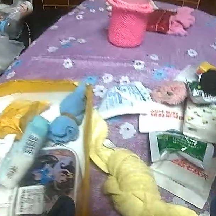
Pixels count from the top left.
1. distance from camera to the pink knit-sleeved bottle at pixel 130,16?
Roughly 40.3 cm from the viewpoint.
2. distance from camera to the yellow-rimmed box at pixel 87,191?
Roughly 17.9 cm from the viewpoint.
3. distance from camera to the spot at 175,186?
Roughly 22.6 cm from the viewpoint.
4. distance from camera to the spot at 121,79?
Roughly 36.0 cm from the viewpoint.
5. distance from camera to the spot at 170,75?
Roughly 36.9 cm from the viewpoint.
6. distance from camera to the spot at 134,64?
Roughly 37.4 cm from the viewpoint.
